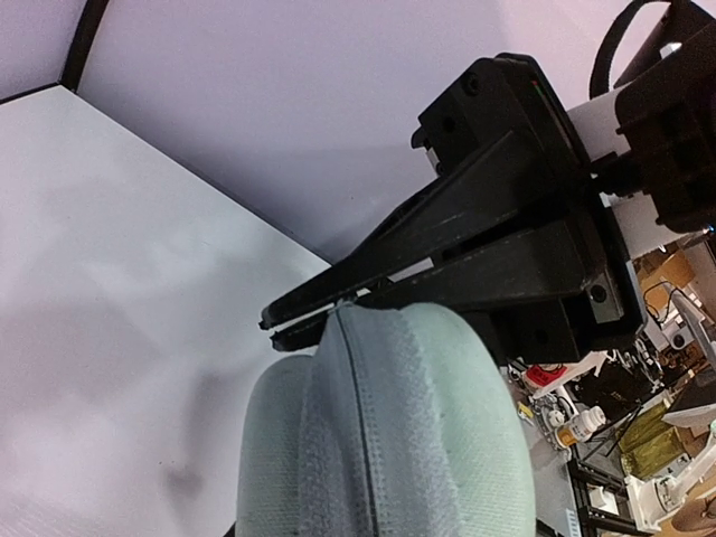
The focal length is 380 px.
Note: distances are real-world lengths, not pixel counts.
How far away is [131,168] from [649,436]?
12.596 ft

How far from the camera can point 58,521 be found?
18.2 cm

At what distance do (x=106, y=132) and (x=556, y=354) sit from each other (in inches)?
24.83

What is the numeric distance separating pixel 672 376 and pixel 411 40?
12.383ft

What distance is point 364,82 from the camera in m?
0.514

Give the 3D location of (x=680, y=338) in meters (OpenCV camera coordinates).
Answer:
(0.660, 0.135, 0.554)

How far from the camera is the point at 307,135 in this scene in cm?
57.1

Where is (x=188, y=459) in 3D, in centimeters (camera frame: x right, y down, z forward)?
(-13.9, 16.5, 28.7)

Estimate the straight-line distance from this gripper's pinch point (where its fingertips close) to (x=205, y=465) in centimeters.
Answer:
26.6

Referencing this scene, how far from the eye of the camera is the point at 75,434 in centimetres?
23.6

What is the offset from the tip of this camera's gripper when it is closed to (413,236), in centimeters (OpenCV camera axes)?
(1.5, -6.3, 1.0)

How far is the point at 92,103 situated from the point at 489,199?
750mm

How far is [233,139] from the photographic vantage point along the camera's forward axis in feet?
1.915

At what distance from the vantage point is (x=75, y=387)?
26.1 centimetres

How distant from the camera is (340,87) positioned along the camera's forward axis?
1.717 ft

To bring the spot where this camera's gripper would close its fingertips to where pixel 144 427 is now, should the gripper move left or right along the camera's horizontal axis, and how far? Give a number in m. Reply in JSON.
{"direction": "left", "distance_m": 0.179}

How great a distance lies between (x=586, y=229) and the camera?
0.306ft

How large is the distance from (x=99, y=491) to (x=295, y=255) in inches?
16.90

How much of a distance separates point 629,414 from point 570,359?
3.538 meters

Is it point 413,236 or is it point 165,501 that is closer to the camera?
point 413,236

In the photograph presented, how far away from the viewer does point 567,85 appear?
0.469m

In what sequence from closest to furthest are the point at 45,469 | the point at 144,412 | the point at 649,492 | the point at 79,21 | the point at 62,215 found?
the point at 45,469, the point at 144,412, the point at 62,215, the point at 79,21, the point at 649,492

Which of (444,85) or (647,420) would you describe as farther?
(647,420)

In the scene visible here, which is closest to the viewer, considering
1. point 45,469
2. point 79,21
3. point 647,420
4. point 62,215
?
point 45,469

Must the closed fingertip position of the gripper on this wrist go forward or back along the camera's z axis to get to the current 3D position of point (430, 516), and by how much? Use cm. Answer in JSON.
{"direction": "back", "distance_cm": 3.5}

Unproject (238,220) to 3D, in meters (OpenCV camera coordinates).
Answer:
(-0.164, -0.074, 0.555)
